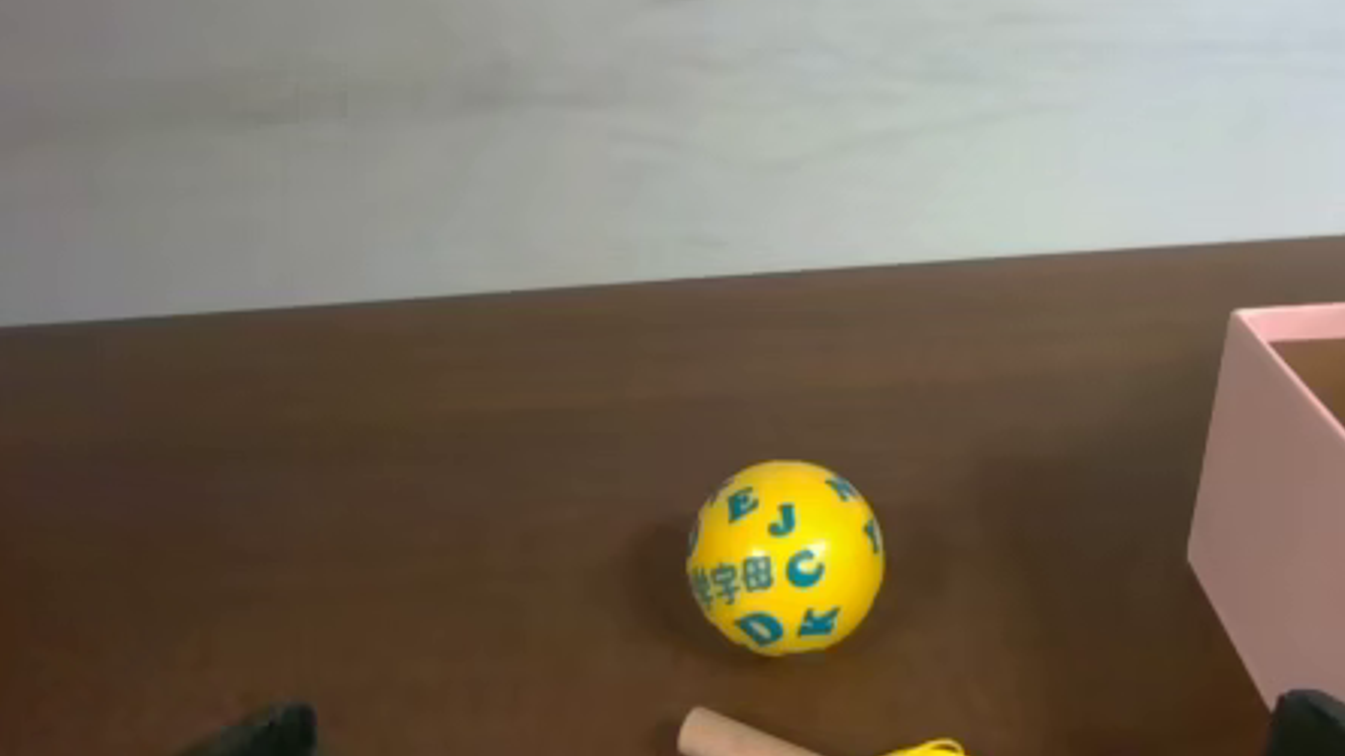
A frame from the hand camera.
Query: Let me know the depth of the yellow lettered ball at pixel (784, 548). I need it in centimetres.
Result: I'd say 32.0 centimetres.
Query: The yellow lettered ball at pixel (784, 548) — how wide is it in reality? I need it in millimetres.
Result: 65 millimetres, roughly.
